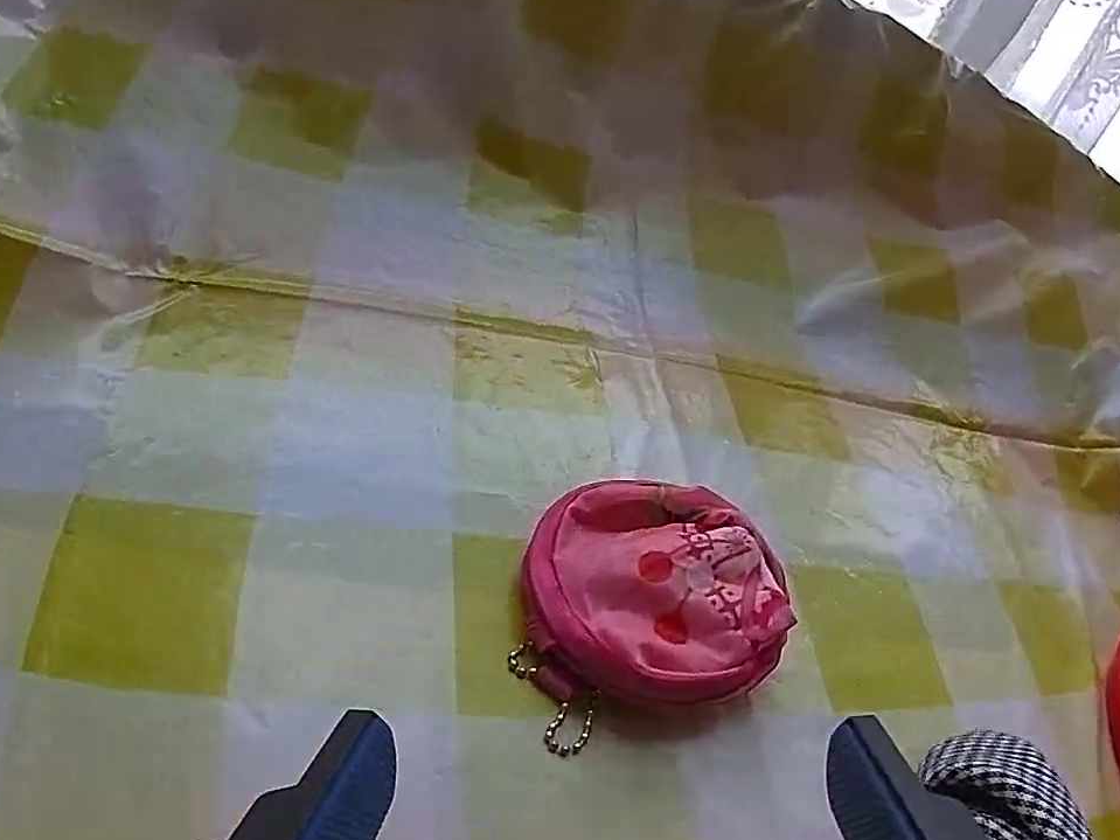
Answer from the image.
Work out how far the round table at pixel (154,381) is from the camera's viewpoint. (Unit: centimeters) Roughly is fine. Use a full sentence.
The camera's distance to the round table comes out to 20 centimetres.
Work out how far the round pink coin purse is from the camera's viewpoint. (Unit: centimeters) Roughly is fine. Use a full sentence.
The camera's distance to the round pink coin purse comes out to 19 centimetres.
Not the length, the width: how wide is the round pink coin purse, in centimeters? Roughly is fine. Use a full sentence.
The round pink coin purse has a width of 7 centimetres.
